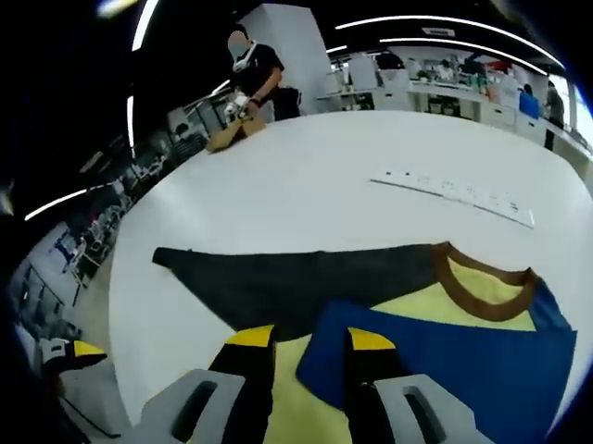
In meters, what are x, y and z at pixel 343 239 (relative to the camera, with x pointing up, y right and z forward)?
(-0.002, 0.045, 0.237)

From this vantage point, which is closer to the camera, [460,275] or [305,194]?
[460,275]

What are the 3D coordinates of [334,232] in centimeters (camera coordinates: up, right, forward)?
(0.6, 3.5, 24.8)

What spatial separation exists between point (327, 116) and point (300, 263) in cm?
83.0

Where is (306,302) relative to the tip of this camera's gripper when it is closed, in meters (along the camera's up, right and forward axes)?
(-0.008, -0.011, 0.059)

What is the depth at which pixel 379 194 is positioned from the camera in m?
0.276

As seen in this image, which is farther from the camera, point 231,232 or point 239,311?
point 231,232

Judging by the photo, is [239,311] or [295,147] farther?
[295,147]

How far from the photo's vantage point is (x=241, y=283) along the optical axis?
226 mm

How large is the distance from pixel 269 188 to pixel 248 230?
0.410 ft

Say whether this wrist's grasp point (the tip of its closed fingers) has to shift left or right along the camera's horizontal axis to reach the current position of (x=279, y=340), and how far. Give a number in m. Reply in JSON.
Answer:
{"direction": "left", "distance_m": 0.036}

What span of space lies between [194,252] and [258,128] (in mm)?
943

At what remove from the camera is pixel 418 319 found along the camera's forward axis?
0.137 m

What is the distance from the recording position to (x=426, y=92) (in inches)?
50.01

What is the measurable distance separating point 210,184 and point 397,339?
2.014ft

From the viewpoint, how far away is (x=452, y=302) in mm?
135

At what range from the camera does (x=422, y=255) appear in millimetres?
183

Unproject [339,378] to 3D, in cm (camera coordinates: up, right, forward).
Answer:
(-10.6, 2.5, 11.9)

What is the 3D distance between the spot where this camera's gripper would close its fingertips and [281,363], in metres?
0.062

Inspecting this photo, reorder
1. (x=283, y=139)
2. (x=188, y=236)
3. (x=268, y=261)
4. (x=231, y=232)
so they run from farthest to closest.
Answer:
(x=283, y=139) → (x=188, y=236) → (x=231, y=232) → (x=268, y=261)

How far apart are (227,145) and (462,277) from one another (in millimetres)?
1126

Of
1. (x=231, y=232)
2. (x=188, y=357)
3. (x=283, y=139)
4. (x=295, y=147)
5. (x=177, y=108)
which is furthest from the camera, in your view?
(x=177, y=108)

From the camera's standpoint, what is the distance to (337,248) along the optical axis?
22.8 centimetres

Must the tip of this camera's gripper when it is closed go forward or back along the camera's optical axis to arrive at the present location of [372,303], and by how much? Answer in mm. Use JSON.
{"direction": "forward", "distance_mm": 38}

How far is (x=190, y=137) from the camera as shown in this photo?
6.477ft

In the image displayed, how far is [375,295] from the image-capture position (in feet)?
0.561

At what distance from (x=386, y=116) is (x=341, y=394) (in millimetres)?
801
